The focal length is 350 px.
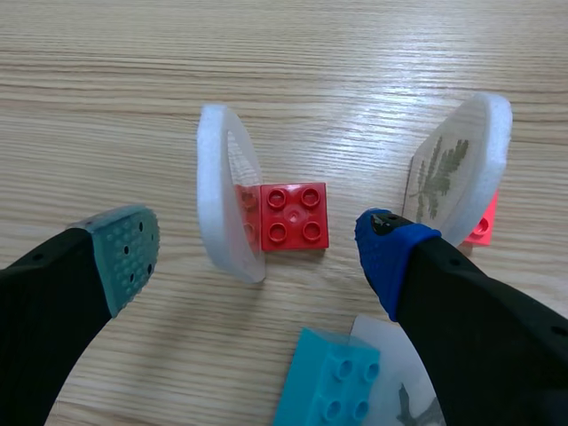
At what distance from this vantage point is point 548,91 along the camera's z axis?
0.190m

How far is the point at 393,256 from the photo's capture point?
0.342 feet

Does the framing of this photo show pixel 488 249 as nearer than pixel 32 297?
No

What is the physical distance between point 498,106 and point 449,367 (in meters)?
0.070

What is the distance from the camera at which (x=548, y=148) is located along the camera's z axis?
0.607ft

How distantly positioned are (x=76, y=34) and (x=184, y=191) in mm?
128

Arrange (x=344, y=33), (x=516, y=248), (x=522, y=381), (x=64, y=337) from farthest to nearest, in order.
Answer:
(x=344, y=33) > (x=516, y=248) > (x=64, y=337) > (x=522, y=381)

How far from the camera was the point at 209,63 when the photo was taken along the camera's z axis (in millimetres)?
208

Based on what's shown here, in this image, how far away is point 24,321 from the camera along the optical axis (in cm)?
7.5

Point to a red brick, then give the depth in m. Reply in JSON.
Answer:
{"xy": [288, 217], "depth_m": 0.167}

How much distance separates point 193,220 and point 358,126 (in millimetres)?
107

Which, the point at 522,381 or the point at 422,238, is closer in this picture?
the point at 522,381

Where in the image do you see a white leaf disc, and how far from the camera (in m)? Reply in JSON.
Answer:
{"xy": [226, 204], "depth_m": 0.083}

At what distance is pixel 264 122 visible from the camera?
200mm

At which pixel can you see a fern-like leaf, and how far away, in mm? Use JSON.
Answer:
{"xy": [438, 177], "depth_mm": 129}

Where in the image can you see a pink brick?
[484, 226]

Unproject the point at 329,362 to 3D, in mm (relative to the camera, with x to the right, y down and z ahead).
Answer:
(17, 62, 143)

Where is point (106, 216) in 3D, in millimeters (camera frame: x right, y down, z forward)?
(-56, 2, 106)

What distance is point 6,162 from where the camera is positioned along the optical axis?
0.681 feet

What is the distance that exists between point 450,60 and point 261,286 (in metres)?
0.166

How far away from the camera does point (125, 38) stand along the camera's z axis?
0.215 meters
